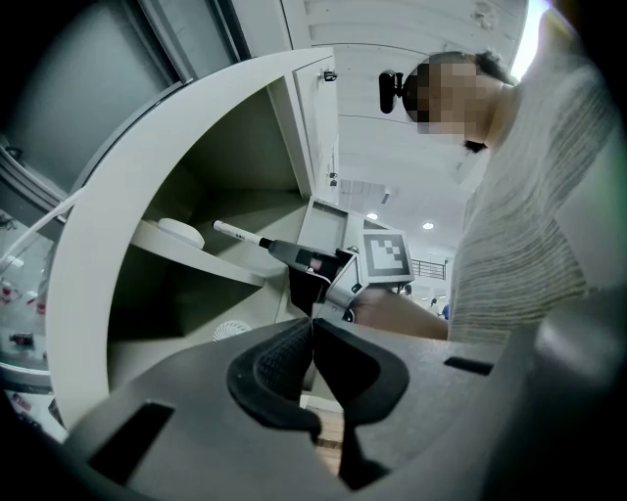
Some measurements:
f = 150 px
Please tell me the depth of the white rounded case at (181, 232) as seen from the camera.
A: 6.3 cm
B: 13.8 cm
B
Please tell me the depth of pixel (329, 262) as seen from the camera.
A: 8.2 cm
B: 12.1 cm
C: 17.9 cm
C
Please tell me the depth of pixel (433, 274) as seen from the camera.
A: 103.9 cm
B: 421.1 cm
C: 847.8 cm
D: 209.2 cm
B
